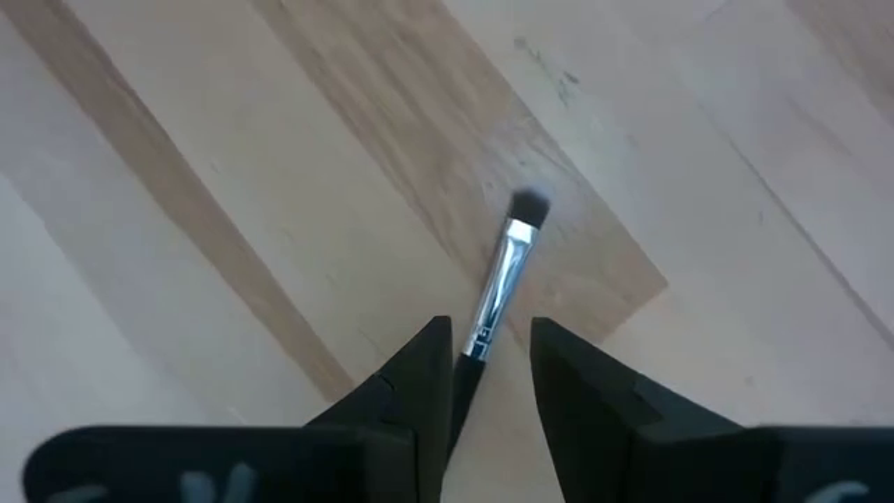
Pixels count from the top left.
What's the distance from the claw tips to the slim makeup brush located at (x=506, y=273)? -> Measured from the fingertips, the slim makeup brush located at (x=506, y=273) is 2.5 cm away.
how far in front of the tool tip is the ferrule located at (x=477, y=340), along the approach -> Projected onto the approach axis, the distance from the fingertips to the ferrule located at (x=477, y=340) comes to 1.6 cm.
